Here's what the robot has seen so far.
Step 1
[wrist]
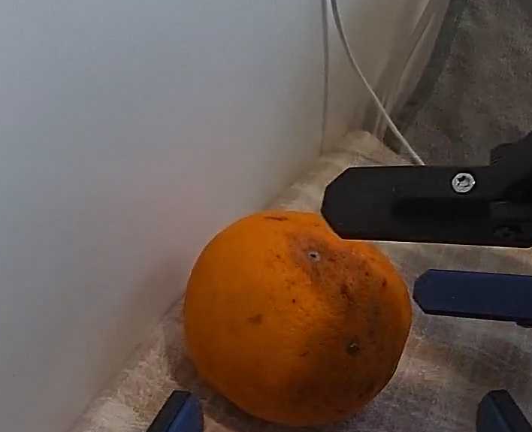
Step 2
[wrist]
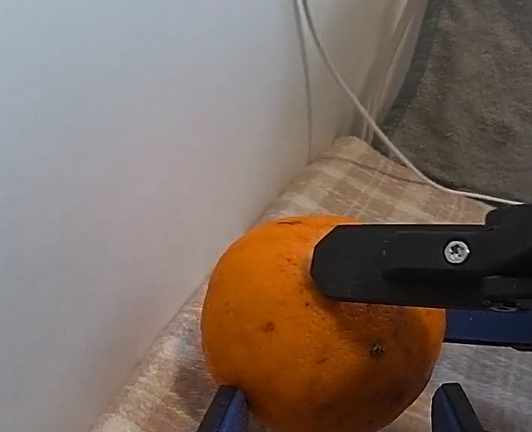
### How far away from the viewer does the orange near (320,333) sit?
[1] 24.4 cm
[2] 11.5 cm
2

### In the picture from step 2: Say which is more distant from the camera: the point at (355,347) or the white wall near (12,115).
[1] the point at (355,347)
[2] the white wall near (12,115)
1

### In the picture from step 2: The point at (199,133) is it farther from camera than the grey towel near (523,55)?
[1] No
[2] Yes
1

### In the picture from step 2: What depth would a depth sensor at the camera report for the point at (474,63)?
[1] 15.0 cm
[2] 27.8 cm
2

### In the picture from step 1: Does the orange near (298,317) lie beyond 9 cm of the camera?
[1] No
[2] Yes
2

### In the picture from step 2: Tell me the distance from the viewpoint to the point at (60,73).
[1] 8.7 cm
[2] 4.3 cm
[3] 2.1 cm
1

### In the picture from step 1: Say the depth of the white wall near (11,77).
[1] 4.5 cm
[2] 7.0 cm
2

